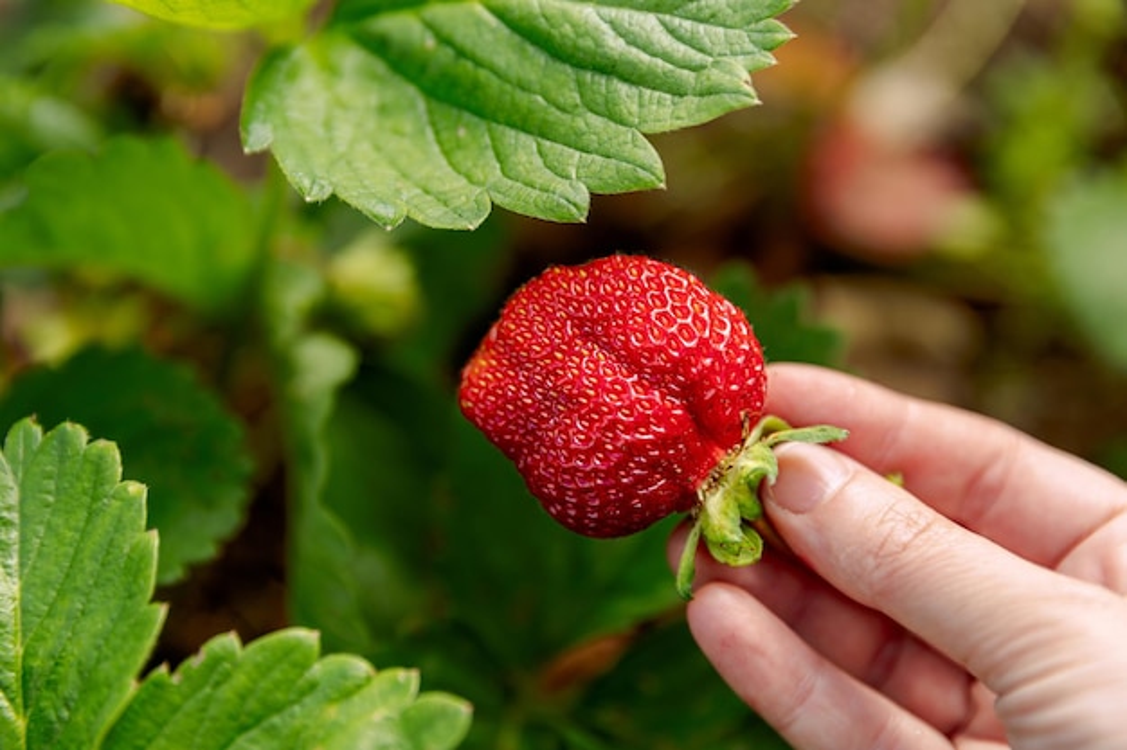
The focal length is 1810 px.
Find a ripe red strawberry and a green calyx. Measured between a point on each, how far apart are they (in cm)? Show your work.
Ripe red strawberry: at (632, 403), depth ~ 24.9 cm
Green calyx: at (742, 499), depth ~ 25.5 cm
Offset in the image plane ~ 2.1 cm
Depth offset = 25.5 - 24.9 = 0.6 cm
Straight-line distance = sqrt(offset in the image plane**2 + depth offset**2) = sqrt(2.1**2 + 0.6**2) = 2.2 cm
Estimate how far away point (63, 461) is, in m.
0.248
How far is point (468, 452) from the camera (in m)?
0.322
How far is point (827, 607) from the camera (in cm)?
29.0
